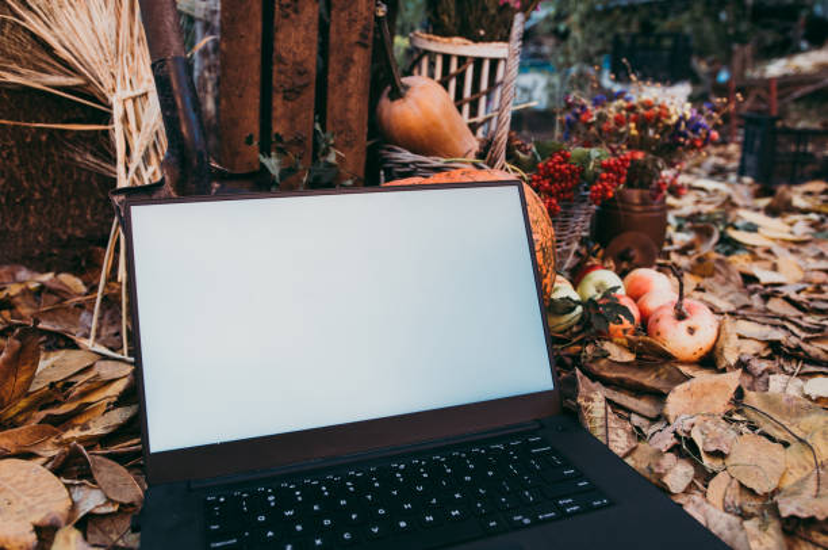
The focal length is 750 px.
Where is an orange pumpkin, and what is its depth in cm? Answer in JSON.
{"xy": [532, 209], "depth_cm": 93.2}
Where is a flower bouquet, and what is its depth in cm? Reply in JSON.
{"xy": [643, 134], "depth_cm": 132.4}
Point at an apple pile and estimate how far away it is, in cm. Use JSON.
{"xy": [643, 308], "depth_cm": 100.6}
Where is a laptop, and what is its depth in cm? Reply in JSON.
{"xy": [364, 381], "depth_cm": 64.8}
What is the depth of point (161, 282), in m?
0.617
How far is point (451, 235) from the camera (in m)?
0.692
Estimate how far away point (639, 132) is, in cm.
132.5
